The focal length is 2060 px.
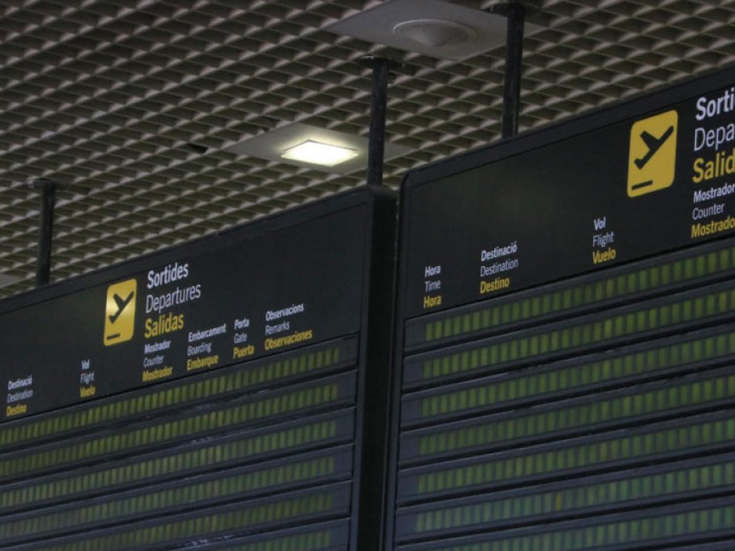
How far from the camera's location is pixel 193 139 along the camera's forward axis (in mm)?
8930

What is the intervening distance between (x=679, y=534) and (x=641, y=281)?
770 millimetres

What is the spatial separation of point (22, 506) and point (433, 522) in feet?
8.76

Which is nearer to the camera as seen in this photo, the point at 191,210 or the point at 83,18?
the point at 83,18

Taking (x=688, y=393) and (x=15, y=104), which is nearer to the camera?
(x=688, y=393)

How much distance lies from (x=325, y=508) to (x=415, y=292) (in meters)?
0.84

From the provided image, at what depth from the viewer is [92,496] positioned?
27.3ft

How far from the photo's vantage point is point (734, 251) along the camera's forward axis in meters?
5.82

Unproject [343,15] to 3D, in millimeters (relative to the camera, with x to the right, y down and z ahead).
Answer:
(-88, -951, 7531)

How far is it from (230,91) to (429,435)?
87.0 inches

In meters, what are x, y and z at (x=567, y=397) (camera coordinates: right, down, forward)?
(0.61, 0.37, 6.26)

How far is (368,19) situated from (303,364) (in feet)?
4.21

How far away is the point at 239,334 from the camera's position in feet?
25.2

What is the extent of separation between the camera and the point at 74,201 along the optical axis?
9.85 m

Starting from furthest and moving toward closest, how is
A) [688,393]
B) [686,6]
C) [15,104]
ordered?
[15,104], [686,6], [688,393]

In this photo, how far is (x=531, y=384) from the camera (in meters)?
6.41

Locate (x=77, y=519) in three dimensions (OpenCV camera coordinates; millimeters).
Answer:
(-1185, 996, 8391)

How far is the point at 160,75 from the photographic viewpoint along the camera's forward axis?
828 centimetres

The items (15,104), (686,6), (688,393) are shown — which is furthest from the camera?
(15,104)

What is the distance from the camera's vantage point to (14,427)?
8844 millimetres

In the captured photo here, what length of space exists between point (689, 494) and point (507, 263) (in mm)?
1093

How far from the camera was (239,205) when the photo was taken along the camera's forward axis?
9.87 m
